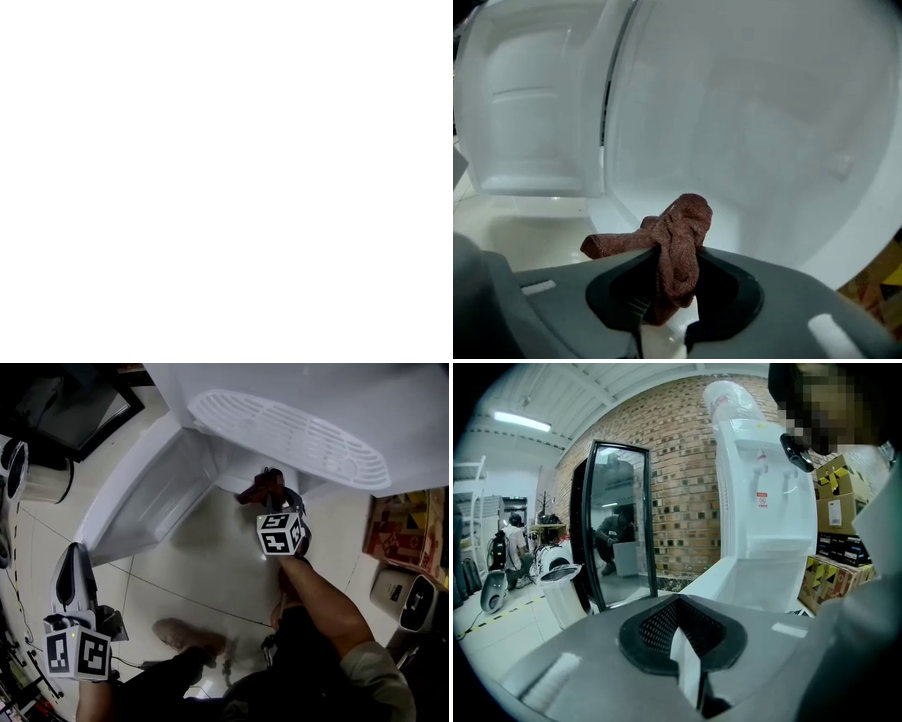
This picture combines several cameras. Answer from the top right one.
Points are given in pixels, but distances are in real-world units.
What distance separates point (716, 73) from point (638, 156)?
213 millimetres

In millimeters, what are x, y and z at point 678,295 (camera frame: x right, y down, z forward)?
(1, 84, 70)

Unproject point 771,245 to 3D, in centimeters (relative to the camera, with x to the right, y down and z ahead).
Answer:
(16.3, 11.3, 17.4)

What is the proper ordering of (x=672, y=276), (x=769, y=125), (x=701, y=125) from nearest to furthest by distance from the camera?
(x=672, y=276), (x=769, y=125), (x=701, y=125)

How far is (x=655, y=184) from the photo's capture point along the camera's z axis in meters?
0.25

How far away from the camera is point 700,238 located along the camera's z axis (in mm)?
99

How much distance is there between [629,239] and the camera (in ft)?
0.32

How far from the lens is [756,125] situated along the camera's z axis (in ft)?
0.59

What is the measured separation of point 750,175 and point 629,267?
21.5 cm

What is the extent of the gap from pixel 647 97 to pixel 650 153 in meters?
0.10

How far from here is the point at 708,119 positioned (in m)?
0.22

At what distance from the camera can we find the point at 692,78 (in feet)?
0.61

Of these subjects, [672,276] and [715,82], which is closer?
[672,276]

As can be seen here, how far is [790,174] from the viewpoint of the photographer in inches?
6.24

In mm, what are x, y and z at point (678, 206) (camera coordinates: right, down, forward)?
(1, 24, 109)

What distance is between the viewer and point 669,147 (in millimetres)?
237

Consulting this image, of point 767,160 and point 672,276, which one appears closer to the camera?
point 672,276

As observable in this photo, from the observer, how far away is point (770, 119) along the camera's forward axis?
16.5 centimetres

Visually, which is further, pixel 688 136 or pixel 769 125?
pixel 688 136

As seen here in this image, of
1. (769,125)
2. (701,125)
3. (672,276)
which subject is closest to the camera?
(672,276)

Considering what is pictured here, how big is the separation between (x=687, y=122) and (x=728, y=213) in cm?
18.8

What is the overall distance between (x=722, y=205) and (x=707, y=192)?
4.0 centimetres

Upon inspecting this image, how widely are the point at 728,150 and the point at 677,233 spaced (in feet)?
0.59
